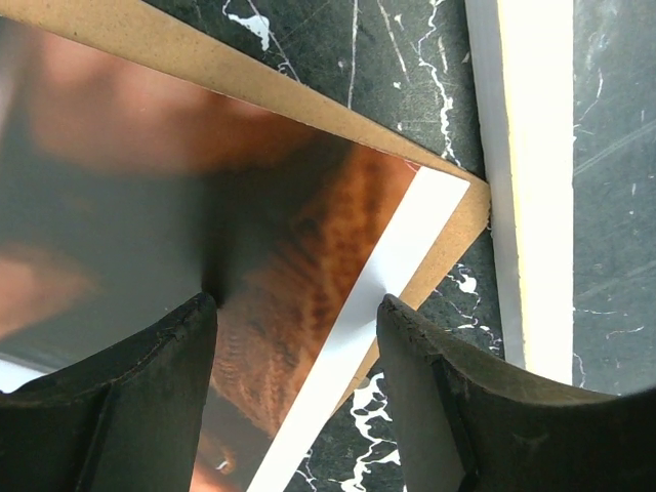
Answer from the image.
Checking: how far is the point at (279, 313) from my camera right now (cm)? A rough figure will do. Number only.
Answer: 15
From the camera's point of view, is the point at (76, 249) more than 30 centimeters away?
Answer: no
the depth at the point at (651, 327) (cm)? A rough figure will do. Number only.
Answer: 17
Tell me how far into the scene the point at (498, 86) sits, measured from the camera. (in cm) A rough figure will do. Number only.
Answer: 11
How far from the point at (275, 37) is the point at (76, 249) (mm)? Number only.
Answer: 89
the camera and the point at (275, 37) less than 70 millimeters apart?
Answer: no
